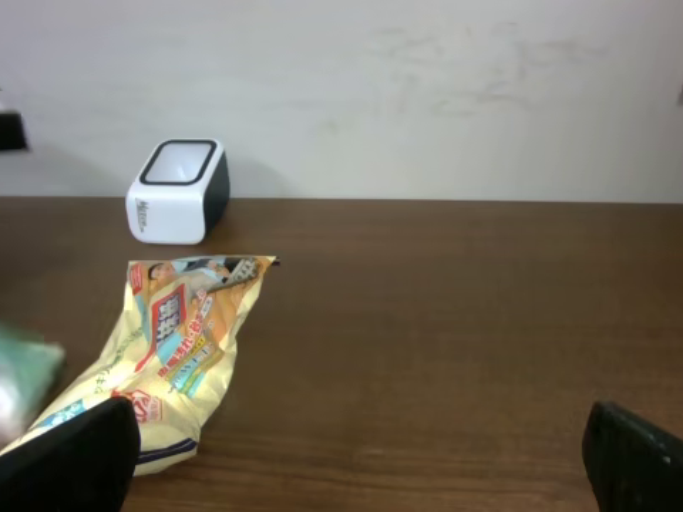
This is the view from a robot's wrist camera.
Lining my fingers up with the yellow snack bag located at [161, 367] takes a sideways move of 134 millimetres to the left.
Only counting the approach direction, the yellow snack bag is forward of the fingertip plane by 177 millimetres.
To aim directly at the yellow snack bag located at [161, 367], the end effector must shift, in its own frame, down.
